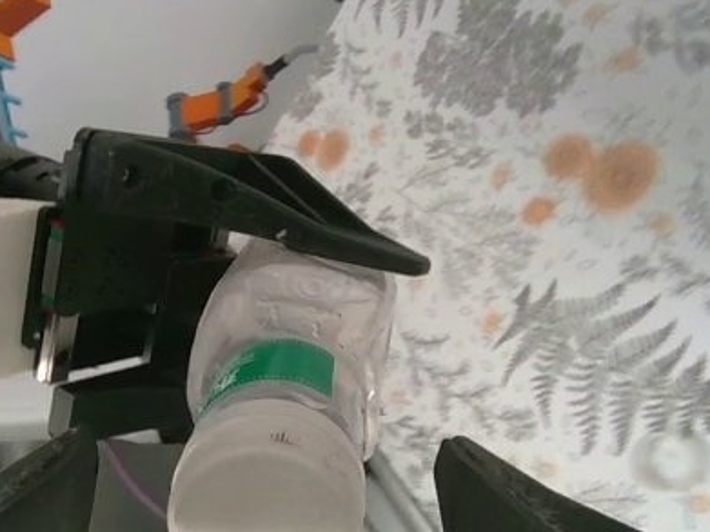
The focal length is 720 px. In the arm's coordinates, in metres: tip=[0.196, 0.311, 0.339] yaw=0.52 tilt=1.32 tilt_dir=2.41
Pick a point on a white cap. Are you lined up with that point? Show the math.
White cap: pixel (266, 512)
Going straight down, the gripper lands at: (263, 446)
Gap right in the picture ≈ 0.005 m
Gap up in the picture ≈ -0.014 m
Picture right, in the arm's axes = (cos(yaw), sin(yaw)) = (cos(0.52), sin(0.52)) = (0.868, 0.497)
Picture up, in the arm's axes = (-sin(yaw), cos(yaw)) = (-0.497, 0.868)
Move = gap right × picture right + gap up × picture up = 0.005 × (0.868, 0.497) + (-0.014) × (-0.497, 0.868) = (0.011, -0.010) m
New position = tip + move = (0.196, 0.311) + (0.011, -0.010) = (0.207, 0.301) m
Length of the move = √(0.011² + (-0.010)²) = 0.015 m
Lined up (within 0.02 m)? 0.015 < 0.02, so yes
